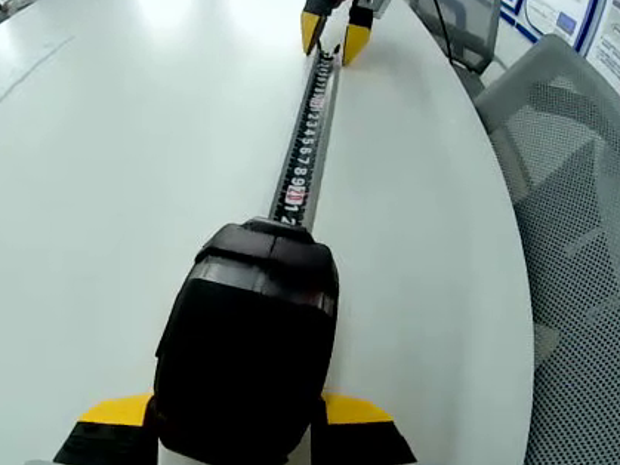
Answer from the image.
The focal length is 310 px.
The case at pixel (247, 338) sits 6cm from the camera.
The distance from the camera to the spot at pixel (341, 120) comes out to 25cm.
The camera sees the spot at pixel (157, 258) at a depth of 16cm.
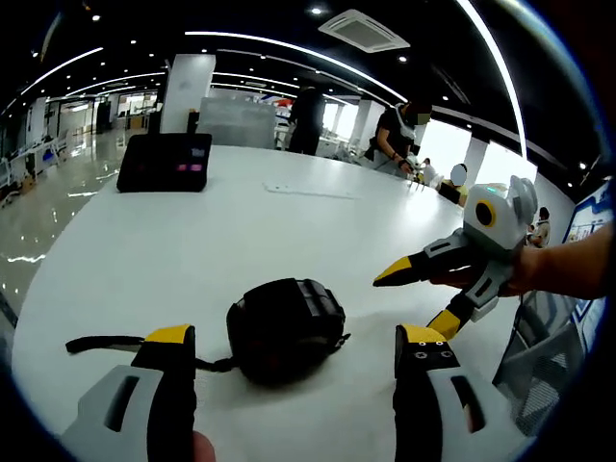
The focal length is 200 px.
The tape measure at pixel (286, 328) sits 11cm from the camera.
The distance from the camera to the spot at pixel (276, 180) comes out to 60cm.
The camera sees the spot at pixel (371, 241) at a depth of 41cm.
